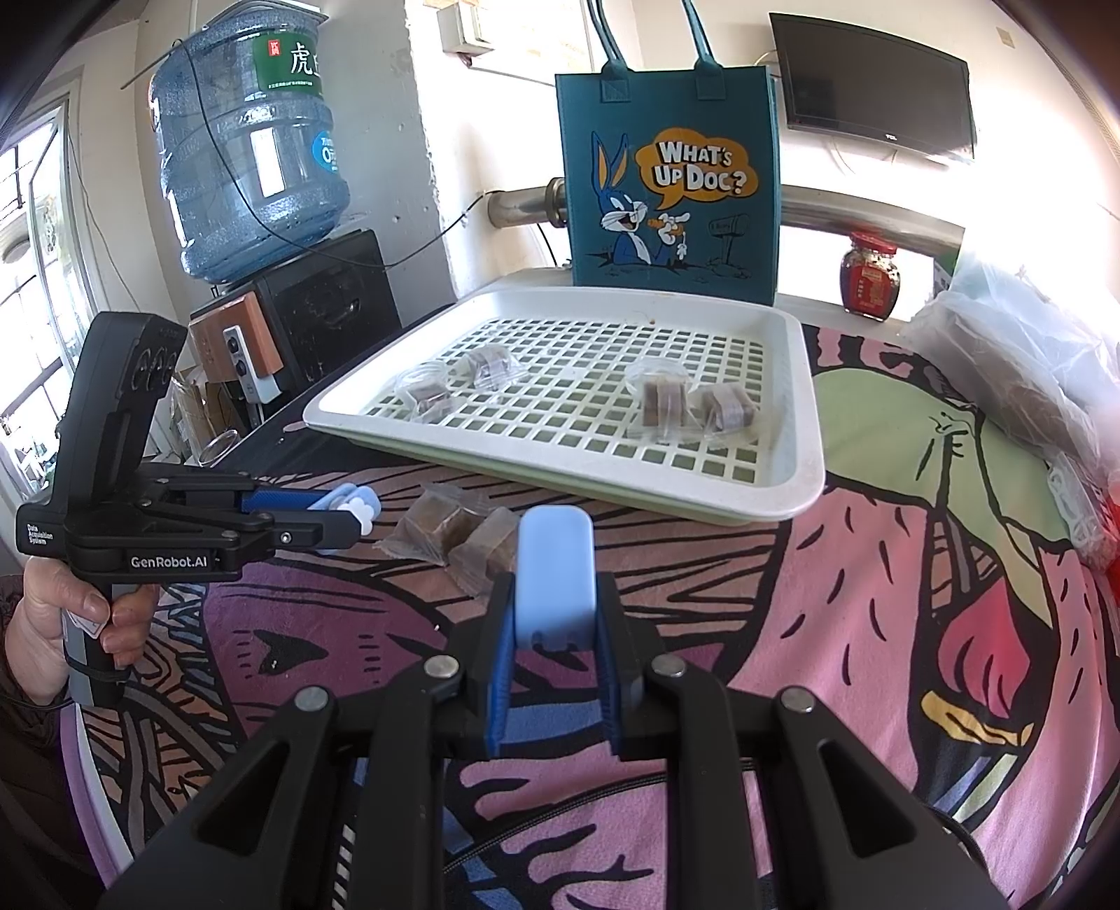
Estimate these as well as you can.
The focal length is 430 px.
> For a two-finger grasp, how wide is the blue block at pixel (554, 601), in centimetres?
2.0 cm
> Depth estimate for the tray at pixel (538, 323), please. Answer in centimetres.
39.2 cm
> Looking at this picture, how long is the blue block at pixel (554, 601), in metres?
0.039 m
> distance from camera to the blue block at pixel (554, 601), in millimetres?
104 mm
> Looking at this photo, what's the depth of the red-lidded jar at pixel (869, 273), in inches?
14.3 in
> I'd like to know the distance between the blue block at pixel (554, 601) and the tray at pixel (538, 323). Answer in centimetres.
33.7 cm
